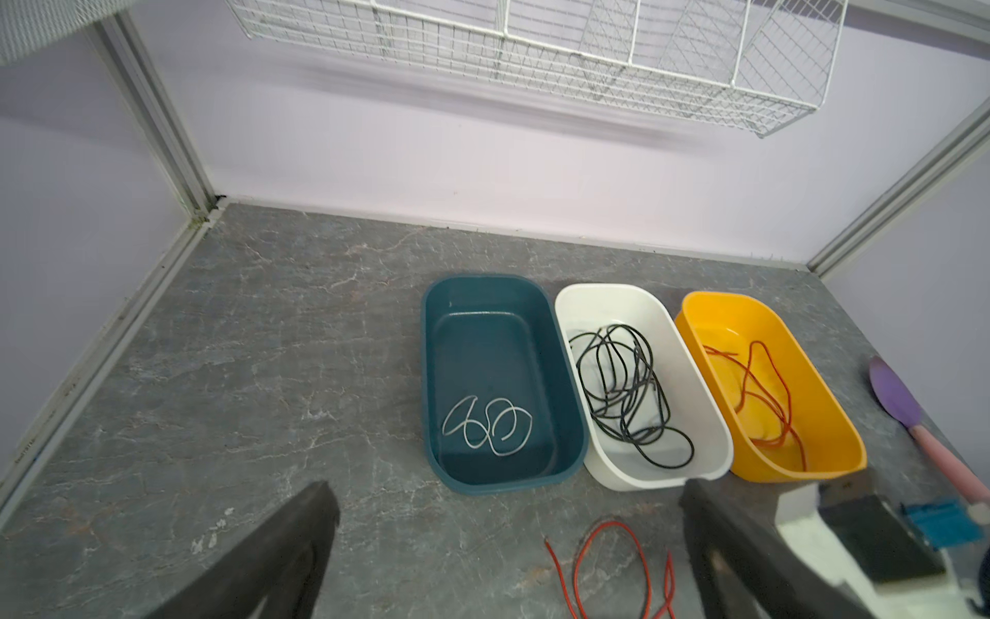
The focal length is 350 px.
Looking at the white bin located at <593, 306> and the blue bin located at <493, 344>, the one closer to the robot's fingers is the blue bin.
